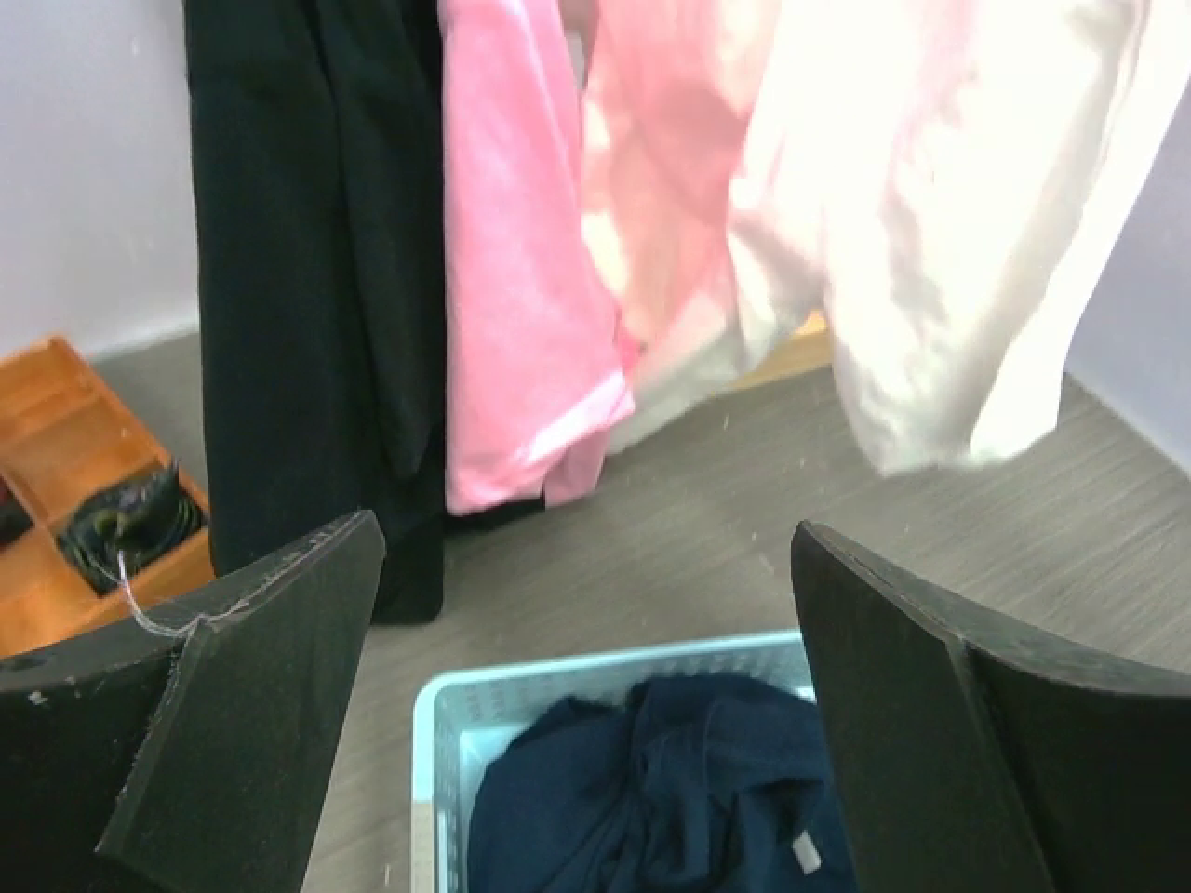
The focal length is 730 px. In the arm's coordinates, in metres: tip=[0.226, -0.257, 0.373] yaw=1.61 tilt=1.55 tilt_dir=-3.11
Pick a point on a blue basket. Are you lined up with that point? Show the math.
Blue basket: pixel (447, 704)
Spot straight below the gripper: (562, 828)
Error right in the picture ≈ -0.068 m
Error up in the picture ≈ 0.064 m
Picture right, in the arm's axes = (cos(yaw), sin(yaw)) = (cos(1.61), sin(1.61)) = (-0.039, 0.999)
Picture up, in the arm's axes = (-sin(yaw), cos(yaw)) = (-0.999, -0.039)
Move = error right × picture right + error up × picture up = -0.068 × (-0.039, 0.999) + 0.064 × (-0.999, -0.039) = (-0.061, -0.070) m
Target = tip + move = (0.226, -0.257) + (-0.061, -0.070) = (0.165, -0.327) m
Distance to move = √((-0.061)² + (-0.070)²) = 0.093 m
Lined up (within 0.02 m)? 0.093 ≥ 0.02, so no
